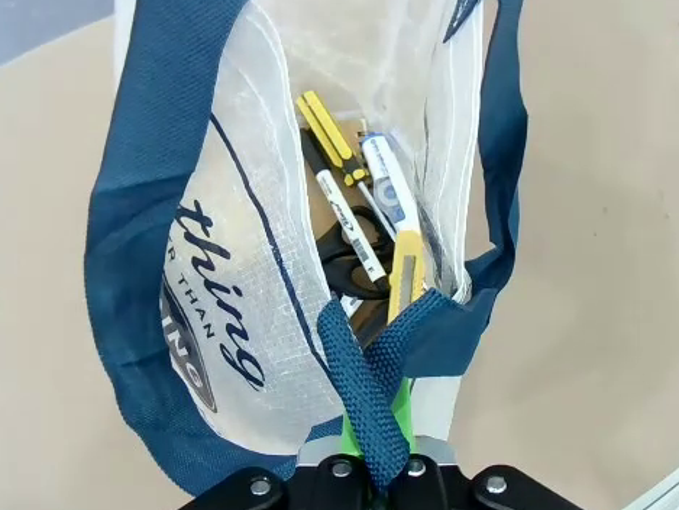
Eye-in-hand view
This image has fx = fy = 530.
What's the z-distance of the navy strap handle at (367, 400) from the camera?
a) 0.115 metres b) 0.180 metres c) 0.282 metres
a) 0.115 metres

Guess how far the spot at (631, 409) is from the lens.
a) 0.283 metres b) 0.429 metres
b) 0.429 metres

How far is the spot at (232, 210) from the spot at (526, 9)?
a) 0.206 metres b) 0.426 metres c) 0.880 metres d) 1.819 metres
b) 0.426 metres

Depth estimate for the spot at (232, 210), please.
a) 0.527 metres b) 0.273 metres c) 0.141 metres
c) 0.141 metres

